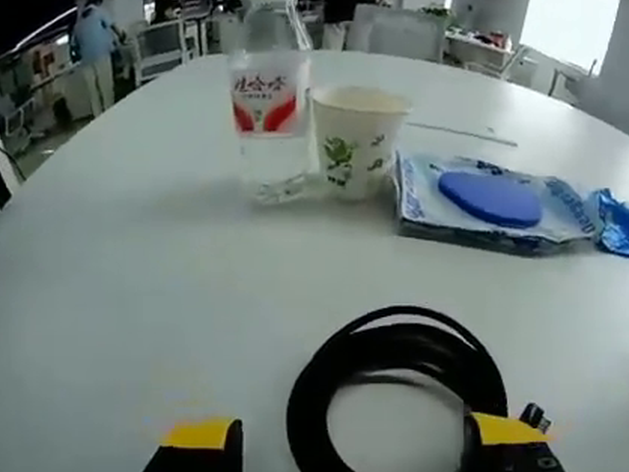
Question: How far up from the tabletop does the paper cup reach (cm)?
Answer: It's 8.1 centimetres tall.

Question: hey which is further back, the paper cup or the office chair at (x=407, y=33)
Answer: The office chair sits farther back.

